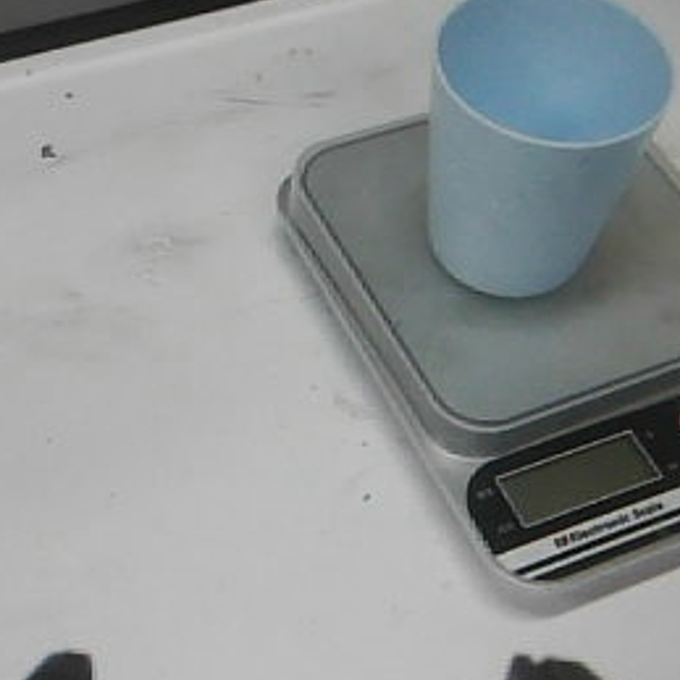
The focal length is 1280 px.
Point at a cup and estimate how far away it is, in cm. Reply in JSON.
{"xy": [550, 77], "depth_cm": 43.5}
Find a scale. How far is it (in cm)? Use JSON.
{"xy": [620, 424], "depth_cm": 44.4}
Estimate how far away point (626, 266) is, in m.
0.466
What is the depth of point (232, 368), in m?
0.475
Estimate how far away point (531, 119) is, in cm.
44.5
